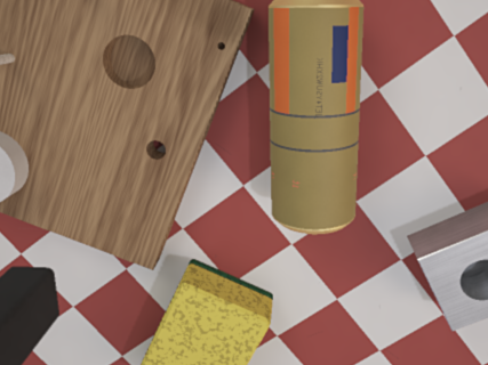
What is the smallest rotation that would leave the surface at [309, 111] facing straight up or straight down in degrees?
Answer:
roughly 8 deg
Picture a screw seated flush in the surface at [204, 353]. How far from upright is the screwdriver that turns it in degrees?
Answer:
roughly 0 deg
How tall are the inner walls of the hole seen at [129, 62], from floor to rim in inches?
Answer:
roughly 0.5 in
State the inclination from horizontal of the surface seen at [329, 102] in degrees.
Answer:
roughly 17 deg
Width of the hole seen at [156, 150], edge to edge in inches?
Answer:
roughly 0.5 in
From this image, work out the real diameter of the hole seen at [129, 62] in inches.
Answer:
roughly 1.3 in
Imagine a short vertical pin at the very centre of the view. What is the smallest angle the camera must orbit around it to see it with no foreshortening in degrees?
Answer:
roughly 68 deg
